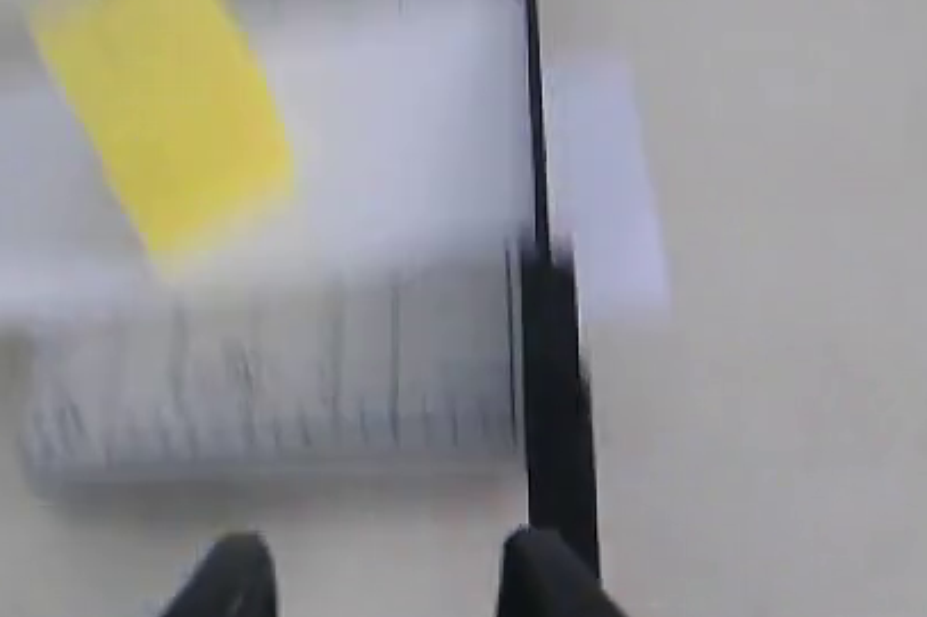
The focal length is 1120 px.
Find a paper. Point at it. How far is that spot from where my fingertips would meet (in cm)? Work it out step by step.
Where the fingertips would meet: pixel (386, 609), depth ≈ 12.0 cm
Paper: pixel (149, 53), depth ≈ 39.4 cm
Ahead = object depth − fingertip depth = 39.4 − 12.0 = 27.4 cm
Right of the fingertips ≈ -8.4 cm
Down from the fingertips ≈ -12.2 cm
Total distance = √(ahead² + right² + down²) = √(27.4² + (-8.4)² + (-12.2)²) = 31.1 cm
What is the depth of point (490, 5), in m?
0.462
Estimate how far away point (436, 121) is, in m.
0.439
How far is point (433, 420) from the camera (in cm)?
37.9
